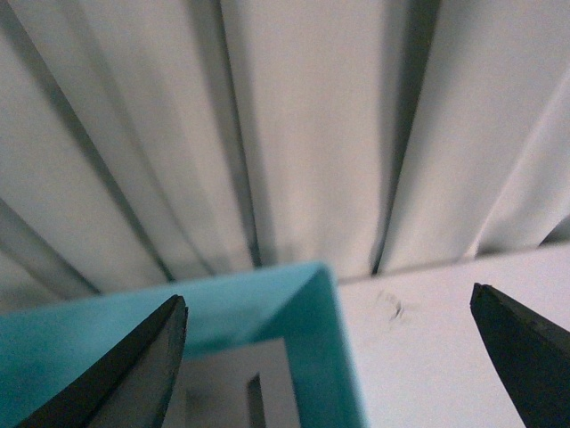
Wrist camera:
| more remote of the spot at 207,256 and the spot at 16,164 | the spot at 207,256 |
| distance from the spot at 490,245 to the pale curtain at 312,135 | 26.2 centimetres |
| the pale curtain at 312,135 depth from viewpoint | 22.9 centimetres |
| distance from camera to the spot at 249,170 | 24.3 centimetres |
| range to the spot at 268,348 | 25.0 centimetres |
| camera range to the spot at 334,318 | 24.7 centimetres |
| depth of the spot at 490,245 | 37.5 centimetres |
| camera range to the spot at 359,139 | 24.3 centimetres |
